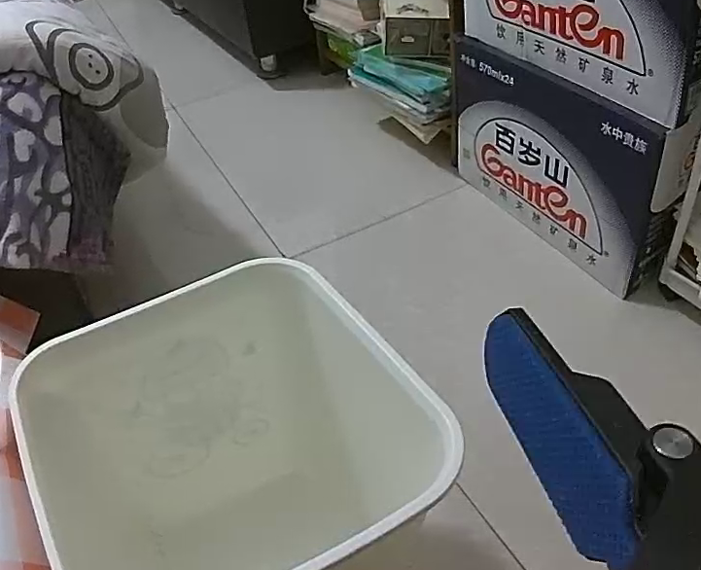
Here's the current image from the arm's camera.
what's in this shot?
An empty off-white bin on a tiled floor beside a blue-padded gripper finger, with stacked Ganten water cartons, piled papers and patterned bedding behind.
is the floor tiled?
Yes, with large light tiles.
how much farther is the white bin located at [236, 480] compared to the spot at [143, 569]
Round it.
Roughly 8 cm farther from the camera.
